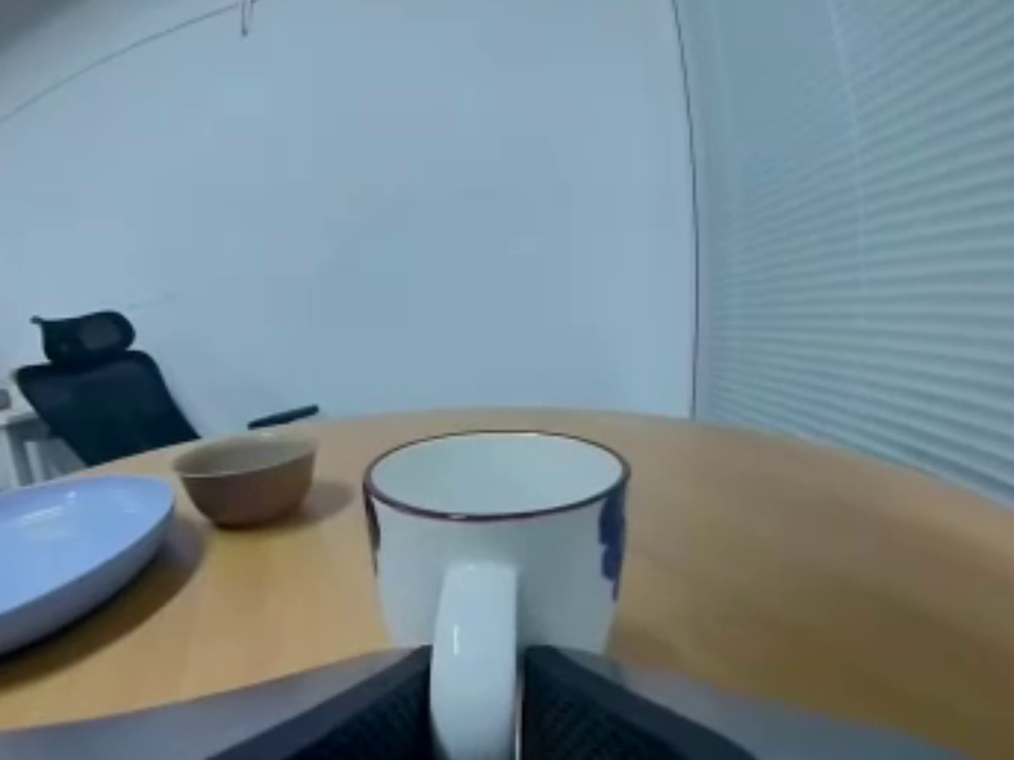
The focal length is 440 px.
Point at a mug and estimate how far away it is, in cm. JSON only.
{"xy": [502, 528], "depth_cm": 10.4}
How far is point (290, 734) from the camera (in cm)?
6.1
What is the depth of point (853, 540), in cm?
23.2
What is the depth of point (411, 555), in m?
0.11
